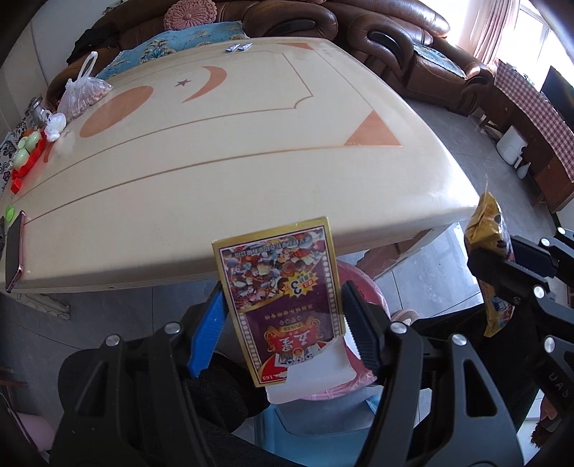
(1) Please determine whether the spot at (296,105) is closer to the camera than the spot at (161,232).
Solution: no
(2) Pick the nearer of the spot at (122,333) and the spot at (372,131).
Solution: the spot at (372,131)
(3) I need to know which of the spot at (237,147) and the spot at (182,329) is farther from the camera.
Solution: the spot at (237,147)
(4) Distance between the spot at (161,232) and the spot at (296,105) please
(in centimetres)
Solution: 26.8 centimetres
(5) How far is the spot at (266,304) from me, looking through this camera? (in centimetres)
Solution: 10.3 centimetres
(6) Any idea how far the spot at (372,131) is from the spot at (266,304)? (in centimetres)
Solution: 29.5 centimetres
